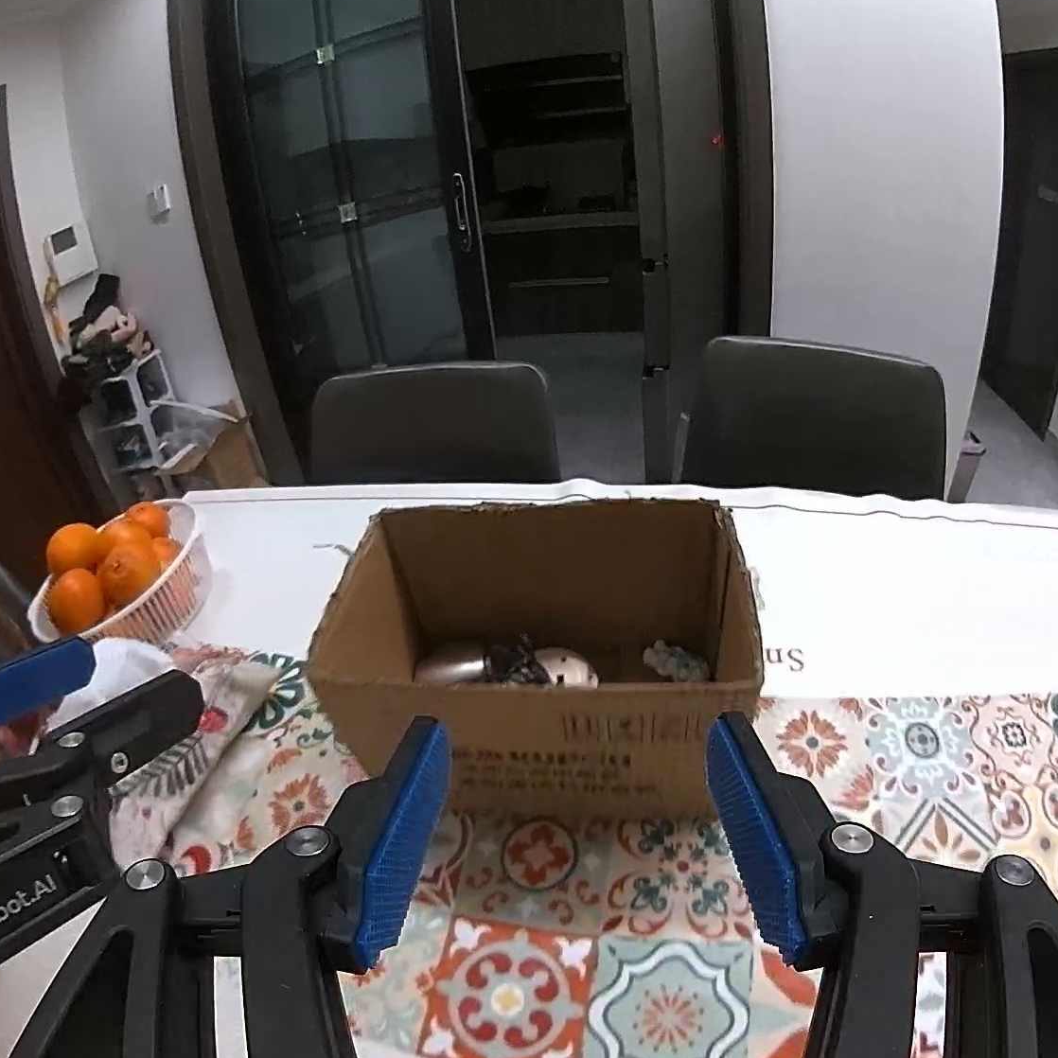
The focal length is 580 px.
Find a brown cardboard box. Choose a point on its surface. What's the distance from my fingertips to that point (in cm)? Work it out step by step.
Where the fingertips would meet: at (580, 738), depth ≈ 12.9 cm
Brown cardboard box: at (601, 580), depth ≈ 40.7 cm
Forward = object depth − fingertip depth = 40.7 − 12.9 = 27.8 cm
Right of the fingertips ≈ 1.7 cm
Down from the fingertips ≈ -3.4 cm
Distance = √(forward² + right² + down²) = √(27.8² + 1.7² + (-3.4)²) = 28.1 cm
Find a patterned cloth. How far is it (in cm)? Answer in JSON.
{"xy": [590, 957], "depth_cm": 28.8}
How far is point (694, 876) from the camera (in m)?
0.323
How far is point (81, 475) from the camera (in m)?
1.448
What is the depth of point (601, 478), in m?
2.019
